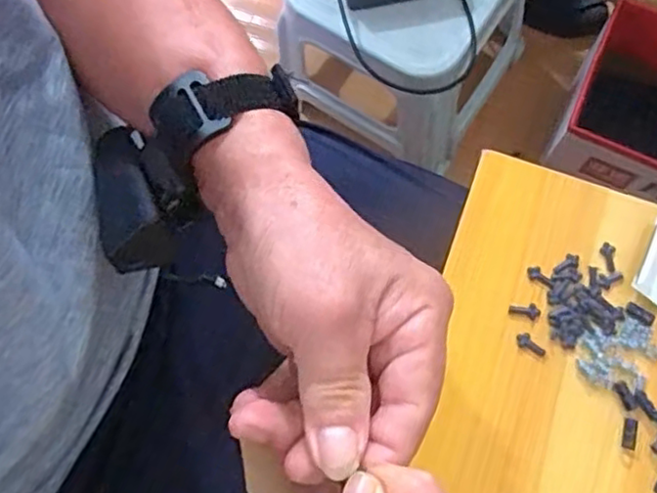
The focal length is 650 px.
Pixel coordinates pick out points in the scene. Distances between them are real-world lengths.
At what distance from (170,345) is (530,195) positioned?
26.8cm

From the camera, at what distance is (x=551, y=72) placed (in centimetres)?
102.3

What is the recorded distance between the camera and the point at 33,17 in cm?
26.5

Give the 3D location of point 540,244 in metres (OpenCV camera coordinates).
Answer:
(0.149, -0.003, 0.448)

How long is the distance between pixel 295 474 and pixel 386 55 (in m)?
0.60

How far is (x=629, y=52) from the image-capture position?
897 mm

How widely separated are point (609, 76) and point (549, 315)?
26.80 inches

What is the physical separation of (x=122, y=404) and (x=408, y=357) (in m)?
0.25

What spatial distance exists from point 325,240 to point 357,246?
1.3 centimetres

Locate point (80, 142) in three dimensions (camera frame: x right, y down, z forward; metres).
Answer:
(-0.118, -0.051, 0.312)

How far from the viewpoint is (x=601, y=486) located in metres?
0.41

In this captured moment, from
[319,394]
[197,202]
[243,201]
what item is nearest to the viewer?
[319,394]

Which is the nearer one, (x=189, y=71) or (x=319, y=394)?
(x=319, y=394)

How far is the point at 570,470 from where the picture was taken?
0.42 m

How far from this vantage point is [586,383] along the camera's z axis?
0.42 m

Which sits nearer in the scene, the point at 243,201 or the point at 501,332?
the point at 243,201

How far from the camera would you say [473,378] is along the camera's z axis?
43.3 centimetres

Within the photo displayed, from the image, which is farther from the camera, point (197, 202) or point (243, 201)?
point (197, 202)

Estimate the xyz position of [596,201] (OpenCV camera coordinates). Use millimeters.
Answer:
(192, -33, 451)

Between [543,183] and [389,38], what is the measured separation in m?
0.38

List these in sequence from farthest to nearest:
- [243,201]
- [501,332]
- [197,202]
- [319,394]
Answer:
[501,332]
[197,202]
[243,201]
[319,394]

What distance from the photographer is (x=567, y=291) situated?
0.44m

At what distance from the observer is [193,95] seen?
28.1 cm
